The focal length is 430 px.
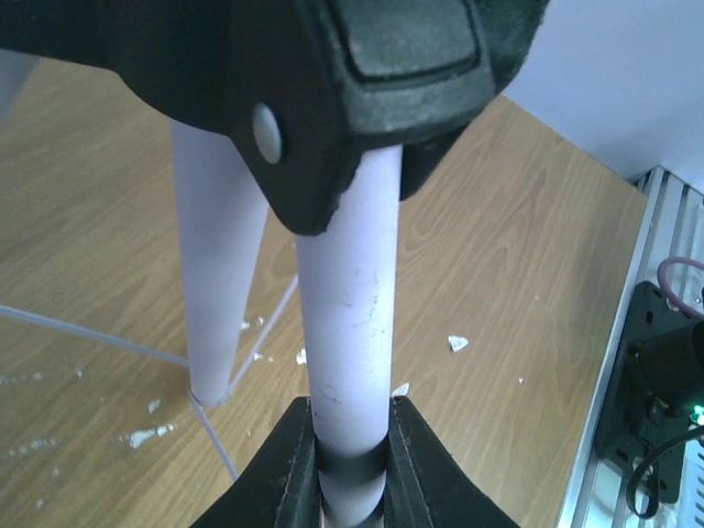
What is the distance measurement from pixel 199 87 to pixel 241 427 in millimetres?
246

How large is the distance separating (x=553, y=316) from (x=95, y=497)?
0.37 meters

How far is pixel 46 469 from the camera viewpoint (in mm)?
233

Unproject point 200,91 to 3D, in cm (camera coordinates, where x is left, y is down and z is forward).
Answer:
(2.3, -2.7, 6.6)

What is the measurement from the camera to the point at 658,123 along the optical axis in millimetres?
516

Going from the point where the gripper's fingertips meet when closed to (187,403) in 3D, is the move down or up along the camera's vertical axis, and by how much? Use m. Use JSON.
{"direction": "down", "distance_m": 0.050}

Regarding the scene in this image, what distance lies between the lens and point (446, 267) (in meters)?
0.38

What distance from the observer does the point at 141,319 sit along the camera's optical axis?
28.3 cm

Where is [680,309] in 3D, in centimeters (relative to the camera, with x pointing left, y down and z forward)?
(-32.8, 4.1, 42.4)

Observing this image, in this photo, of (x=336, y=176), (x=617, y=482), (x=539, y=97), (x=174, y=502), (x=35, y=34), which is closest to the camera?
(x=336, y=176)

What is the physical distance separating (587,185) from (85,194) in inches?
19.70

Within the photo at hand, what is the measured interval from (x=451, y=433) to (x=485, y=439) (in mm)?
28

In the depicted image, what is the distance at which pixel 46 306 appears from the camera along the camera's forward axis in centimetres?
27.0

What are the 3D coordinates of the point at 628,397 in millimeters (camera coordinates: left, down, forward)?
(-232, 107, 356)

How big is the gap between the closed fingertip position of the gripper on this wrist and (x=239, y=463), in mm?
198

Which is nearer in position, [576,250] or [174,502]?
[174,502]

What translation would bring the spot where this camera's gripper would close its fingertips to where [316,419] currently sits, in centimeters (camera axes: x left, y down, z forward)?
(0.7, -0.8, -2.1)

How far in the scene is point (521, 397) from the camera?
1.110 feet

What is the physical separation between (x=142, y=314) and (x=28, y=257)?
3.25 inches

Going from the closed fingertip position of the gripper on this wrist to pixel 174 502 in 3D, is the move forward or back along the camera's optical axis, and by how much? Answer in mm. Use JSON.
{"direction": "forward", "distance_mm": 147}

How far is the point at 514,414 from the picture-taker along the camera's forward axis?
0.33 meters

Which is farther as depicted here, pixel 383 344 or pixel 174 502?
pixel 174 502

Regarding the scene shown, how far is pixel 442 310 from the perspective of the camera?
1.164 ft

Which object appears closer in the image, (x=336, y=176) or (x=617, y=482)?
(x=336, y=176)

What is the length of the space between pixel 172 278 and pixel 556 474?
31.3 centimetres

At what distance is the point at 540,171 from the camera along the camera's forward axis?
1.565ft

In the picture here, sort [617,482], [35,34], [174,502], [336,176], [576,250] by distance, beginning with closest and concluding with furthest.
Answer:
1. [336,176]
2. [35,34]
3. [174,502]
4. [617,482]
5. [576,250]
